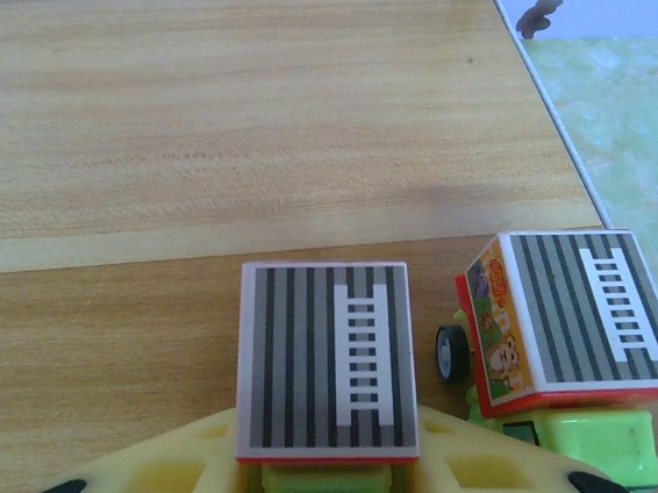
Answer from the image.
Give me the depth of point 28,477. Somewhere near 9.0 cm.
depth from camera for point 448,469 6.4 cm or so.
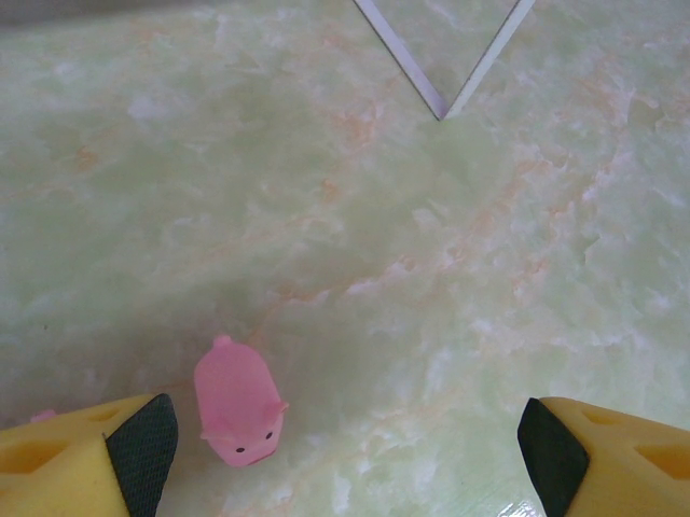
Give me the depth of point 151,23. Somewhere near 25.0 cm.
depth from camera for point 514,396 21.1 cm or so.
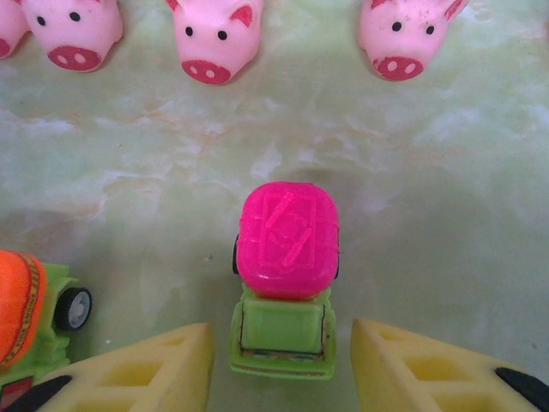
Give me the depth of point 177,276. Somewhere near 11.0 cm.
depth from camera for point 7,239 11.3 cm or so.
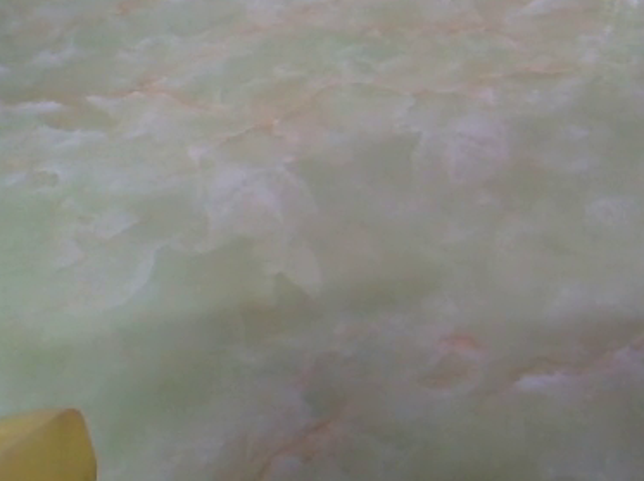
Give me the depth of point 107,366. Somewhere near 19.1 cm.
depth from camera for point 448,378 17.6 cm or so.
